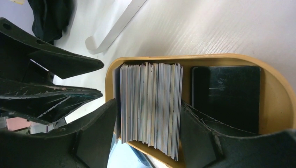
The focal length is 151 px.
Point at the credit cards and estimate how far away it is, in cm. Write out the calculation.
Position in the image: (151, 105)
Edges: (148, 145), (151, 63)
Apparent size = √((151 - 148)² + (145 - 63)²) = 82 px
True size ≈ 8.4 cm
Depth = focal length × true size / apparent size = 151 × 8.4 / 82 = 15.5 cm
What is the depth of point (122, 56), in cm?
24.6
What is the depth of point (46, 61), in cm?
19.7
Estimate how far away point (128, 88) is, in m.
0.156
